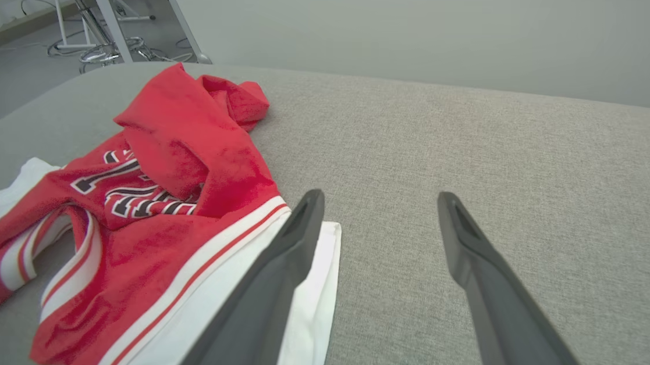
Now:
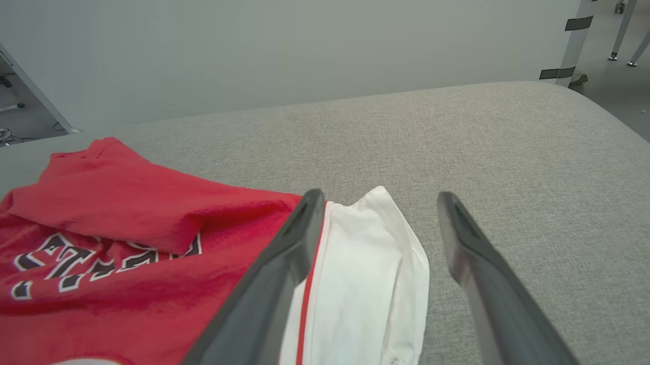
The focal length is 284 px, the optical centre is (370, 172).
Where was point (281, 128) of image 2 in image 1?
[426, 114]
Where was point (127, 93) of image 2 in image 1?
[256, 31]
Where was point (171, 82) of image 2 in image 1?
[299, 29]
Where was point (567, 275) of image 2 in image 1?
out of view
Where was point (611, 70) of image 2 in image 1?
out of view
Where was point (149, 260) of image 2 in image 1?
hidden
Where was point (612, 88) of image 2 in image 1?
out of view
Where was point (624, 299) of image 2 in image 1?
out of view
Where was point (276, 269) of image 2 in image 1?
on the gripper
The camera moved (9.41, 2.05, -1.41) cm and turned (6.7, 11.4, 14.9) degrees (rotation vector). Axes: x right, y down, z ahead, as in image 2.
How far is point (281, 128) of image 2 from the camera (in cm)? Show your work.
Match in image 1: (426, 114)
Lens distortion: small
Corrected for the turn = (426, 114) rotated by (-6.7, -11.4, -14.9) degrees = (357, 143)
Shift in x = 357 - 281 = 76 px
Pixels from centre = 357 - 370 = -13 px
Depth = (focal length * move right - pixels from centre * move ahead) / shift = (284 * 9.41 - (-13) * (-1.41)) / 76 = (2672.44 - 18.33) / 76 = 2654.11 / 76 = 34.9 cm
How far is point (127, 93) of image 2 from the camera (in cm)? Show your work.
Match in image 1: (256, 31)
Lens distortion: too large to triangulate
Depth ~ 63.1 cm
